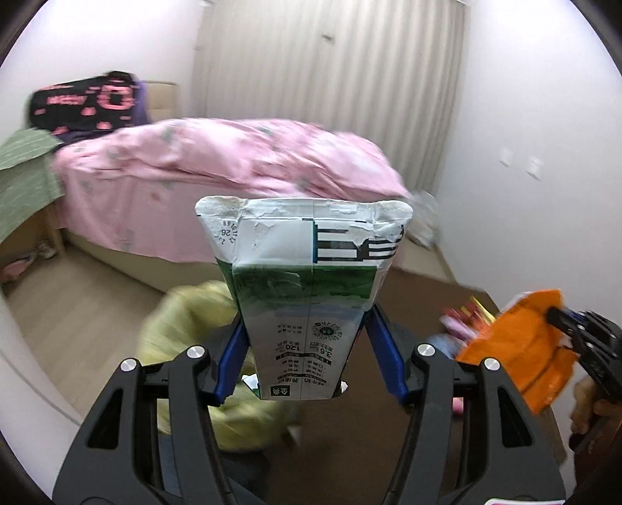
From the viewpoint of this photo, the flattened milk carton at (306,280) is 0.084 metres away.
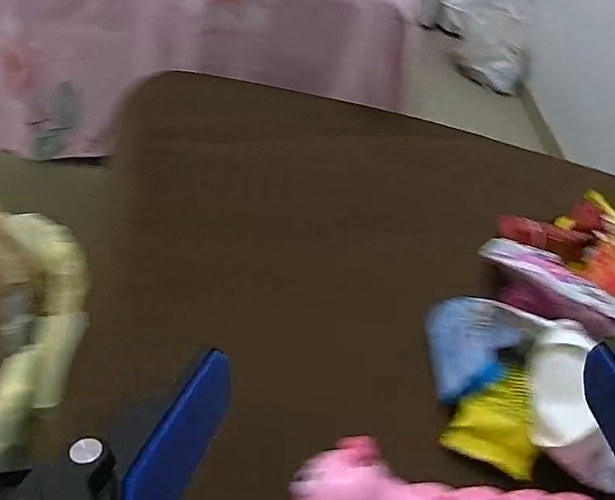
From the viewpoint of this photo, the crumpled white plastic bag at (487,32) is 1.597 metres away.
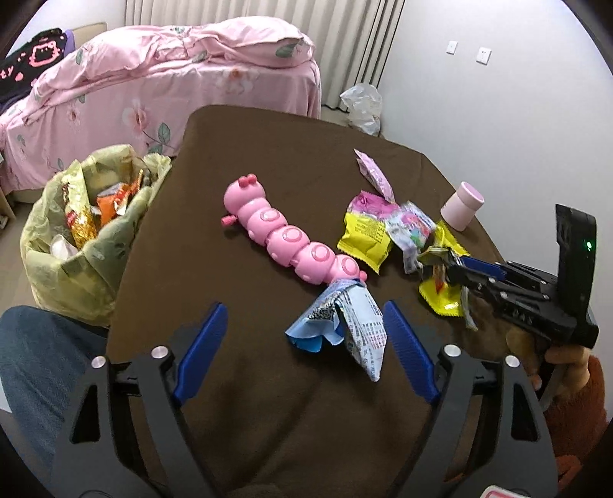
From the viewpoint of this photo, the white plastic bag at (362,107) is 1.538 metres away.
